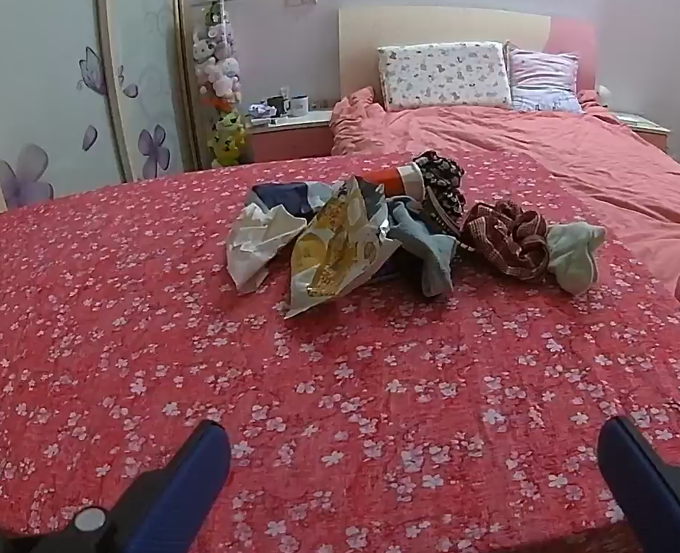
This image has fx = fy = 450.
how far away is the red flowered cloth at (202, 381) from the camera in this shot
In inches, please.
11.0

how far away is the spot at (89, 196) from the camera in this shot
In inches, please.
25.8

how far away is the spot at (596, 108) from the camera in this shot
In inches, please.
80.5

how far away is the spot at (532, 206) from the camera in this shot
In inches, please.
18.4

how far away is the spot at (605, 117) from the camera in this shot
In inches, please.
75.5

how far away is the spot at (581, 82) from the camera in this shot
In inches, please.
84.0

